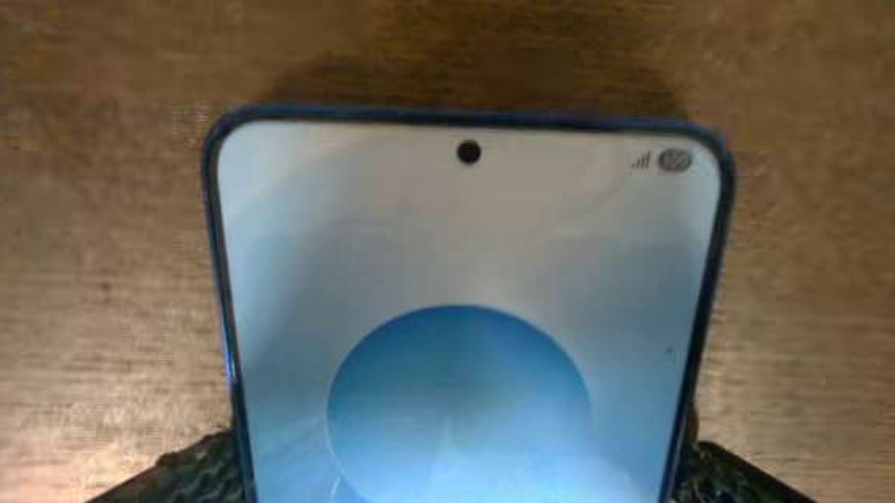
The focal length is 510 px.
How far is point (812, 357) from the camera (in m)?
0.09
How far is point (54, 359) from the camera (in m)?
0.09
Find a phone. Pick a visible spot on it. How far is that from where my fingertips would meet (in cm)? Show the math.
Where the fingertips would meet: at (469, 464), depth ≈ 9.5 cm
Phone: at (467, 257), depth ≈ 7.4 cm
Ahead = object depth - fingertip depth = 7.4 - 9.5 = -2.1 cm
Right of the fingertips ≈ 0.0 cm
Down from the fingertips ≈ -3.8 cm
Total distance = √(ahead² + right² + down²) = √((-2.1)² + 0.0² + (-3.8)²) = 4.3 cm
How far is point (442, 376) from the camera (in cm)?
8.0
